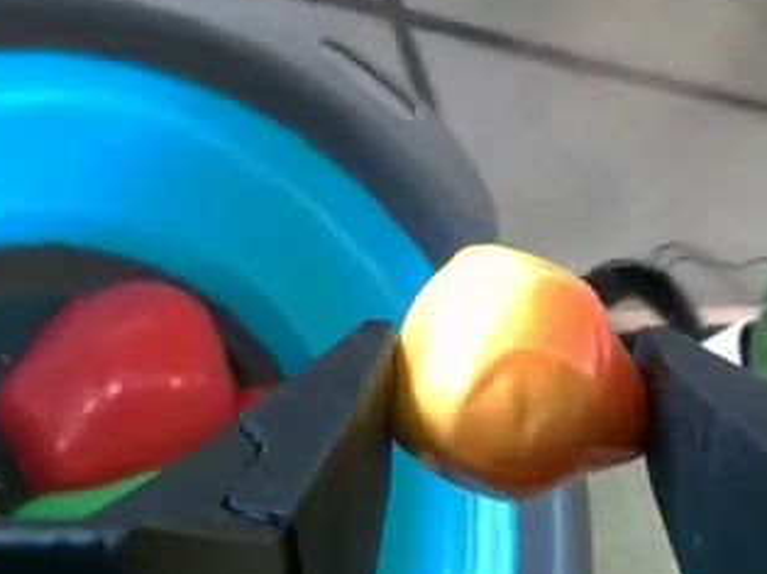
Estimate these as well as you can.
Q1. I'm about to grab the small orange-yellow fruit. How wide is it?
A1. 1.2 inches

